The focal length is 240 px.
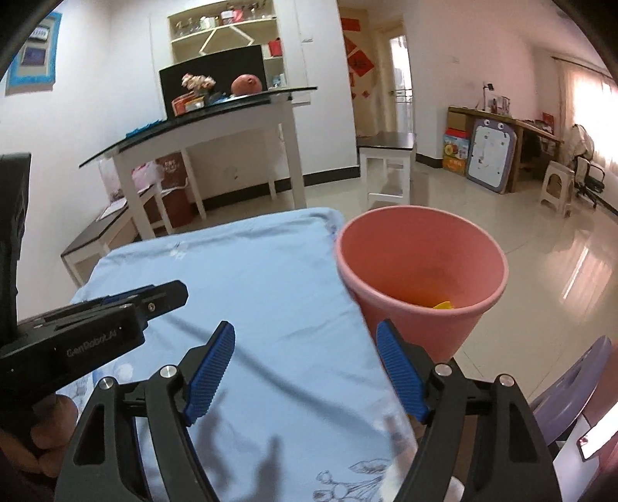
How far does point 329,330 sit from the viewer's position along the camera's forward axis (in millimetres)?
219

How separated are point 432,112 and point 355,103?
1.186 meters

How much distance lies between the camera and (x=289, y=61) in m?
1.402

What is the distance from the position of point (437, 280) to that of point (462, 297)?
0.199 ft

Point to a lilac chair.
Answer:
(572, 390)

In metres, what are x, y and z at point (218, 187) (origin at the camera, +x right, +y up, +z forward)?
(-0.747, 0.620, 1.831)

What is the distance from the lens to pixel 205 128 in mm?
620

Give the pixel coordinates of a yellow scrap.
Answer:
(444, 306)

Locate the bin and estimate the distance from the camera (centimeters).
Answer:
(421, 267), 37.8 centimeters

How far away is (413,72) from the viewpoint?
1873mm

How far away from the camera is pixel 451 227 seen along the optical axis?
0.318m

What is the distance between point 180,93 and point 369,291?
1707 mm

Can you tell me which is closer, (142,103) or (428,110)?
(142,103)

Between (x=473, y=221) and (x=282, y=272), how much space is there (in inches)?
61.06

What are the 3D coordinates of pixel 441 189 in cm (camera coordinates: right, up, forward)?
(116.4, 62.7, 175.7)

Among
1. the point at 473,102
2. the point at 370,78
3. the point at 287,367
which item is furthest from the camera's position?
the point at 370,78

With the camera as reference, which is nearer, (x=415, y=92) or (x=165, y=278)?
(x=165, y=278)

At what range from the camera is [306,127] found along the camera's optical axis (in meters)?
1.768

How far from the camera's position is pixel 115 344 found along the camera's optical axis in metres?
0.072

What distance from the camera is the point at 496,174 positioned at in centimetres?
159.9
